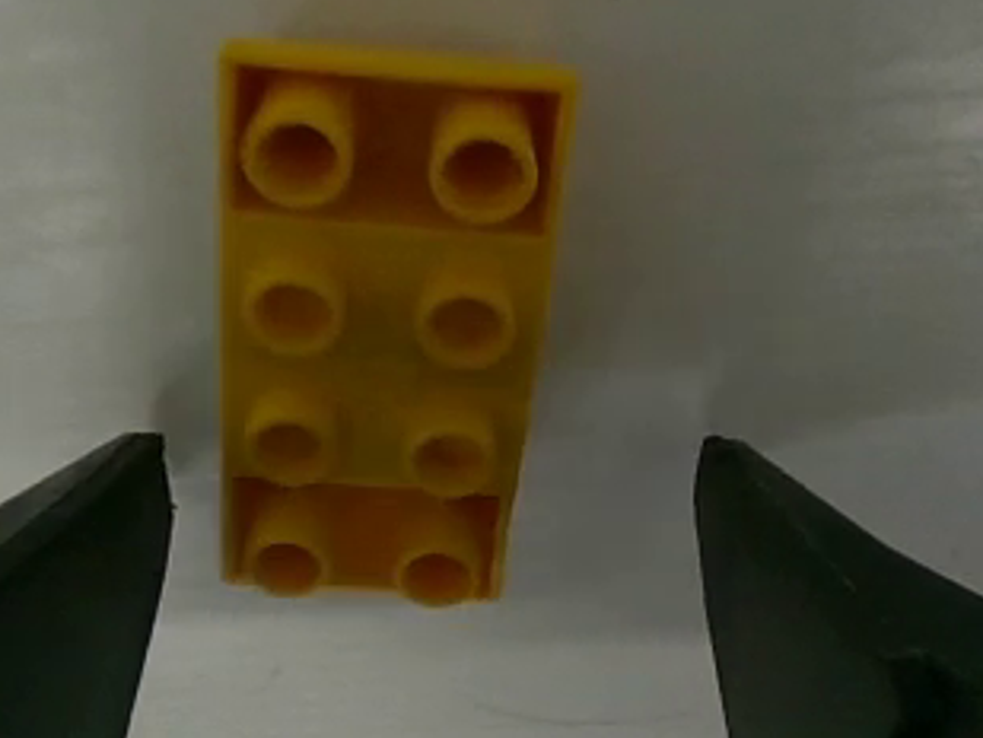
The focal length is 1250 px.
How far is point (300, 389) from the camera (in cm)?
12.4
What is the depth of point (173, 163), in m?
0.131
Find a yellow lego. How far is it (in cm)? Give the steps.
Position in the image: (389, 176)
Opposite edges: (224, 313), (541, 338)
Size in pixels = √((541 - 224)² + (338 - 313)²) = 318 px
True size ≈ 3.0 cm
Distance from the camera = focal length × true size / size in pixels = 1250 × 3.0 / 318 = 11.8 cm
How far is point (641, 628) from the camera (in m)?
0.169
